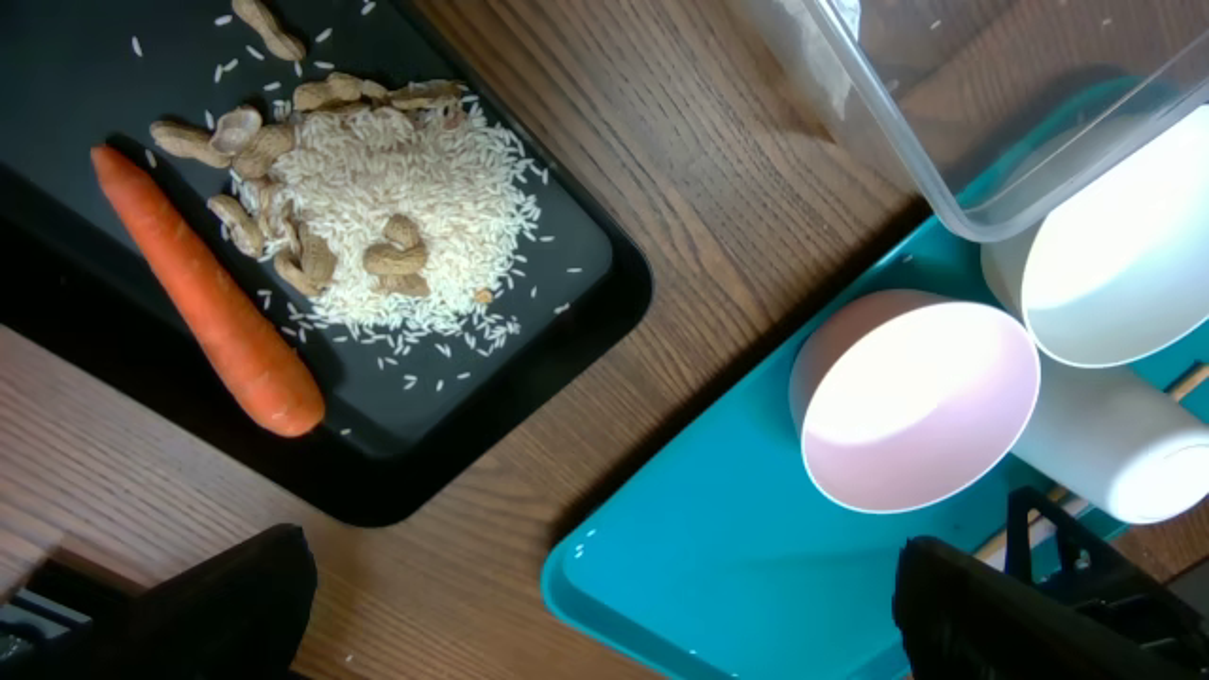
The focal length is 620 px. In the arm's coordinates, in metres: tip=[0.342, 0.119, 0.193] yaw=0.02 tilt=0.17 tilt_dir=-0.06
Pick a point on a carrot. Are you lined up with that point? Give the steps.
Carrot: at (254, 359)
Spot straight below the gripper: (533, 218)
Gap right in the picture ≈ -0.120 m
Gap up in the picture ≈ -0.051 m
Picture right, in the arm's axes = (cos(yaw), sin(yaw)) = (cos(0.02), sin(0.02)) = (1.000, 0.020)
Picture up, in the arm's axes = (-sin(yaw), cos(yaw)) = (-0.020, 1.000)
Move = gap right × picture right + gap up × picture up = -0.120 × (1.000, 0.020) + (-0.051) × (-0.020, 1.000) = (-0.119, -0.053) m
Target = tip + move = (0.342, 0.119) + (-0.119, -0.053) = (0.223, 0.066) m
Distance to move = √((-0.119)² + (-0.053)²) = 0.130 m
Lined up (within 0.02 m)? 0.130 ≥ 0.02, so no
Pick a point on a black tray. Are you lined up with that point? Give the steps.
Black tray: at (85, 303)
Spot straight below the gripper: (533, 218)
Gap right in the picture ≈ -0.187 m
Gap up in the picture ≈ -0.028 m
Picture right, in the arm's axes = (cos(yaw), sin(yaw)) = (cos(0.02), sin(0.02)) = (1.000, 0.020)
Picture up, in the arm's axes = (-sin(yaw), cos(yaw)) = (-0.020, 1.000)
Move = gap right × picture right + gap up × picture up = -0.187 × (1.000, 0.020) + (-0.028) × (-0.020, 1.000) = (-0.186, -0.032) m
Target = tip + move = (0.342, 0.119) + (-0.186, -0.032) = (0.156, 0.087) m
Distance to move = √((-0.186)² + (-0.032)²) = 0.189 m
Lined up (within 0.02 m)? 0.189 ≥ 0.02, so no
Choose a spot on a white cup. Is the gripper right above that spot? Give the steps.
White cup: at (1115, 441)
Spot straight below the gripper: (533, 218)
Gap right in the picture ≈ 0.266 m
Gap up in the picture ≈ -0.096 m
Picture right, in the arm's axes = (cos(yaw), sin(yaw)) = (cos(0.02), sin(0.02)) = (1.000, 0.020)
Picture up, in the arm's axes = (-sin(yaw), cos(yaw)) = (-0.020, 1.000)
Move = gap right × picture right + gap up × picture up = 0.266 × (1.000, 0.020) + (-0.096) × (-0.020, 1.000) = (0.268, -0.091) m
Target = tip + move = (0.342, 0.119) + (0.268, -0.091) = (0.610, 0.028) m
Distance to move = √(0.268² + (-0.091)²) = 0.283 m
Lined up (within 0.02 m)? 0.283 ≥ 0.02, so no
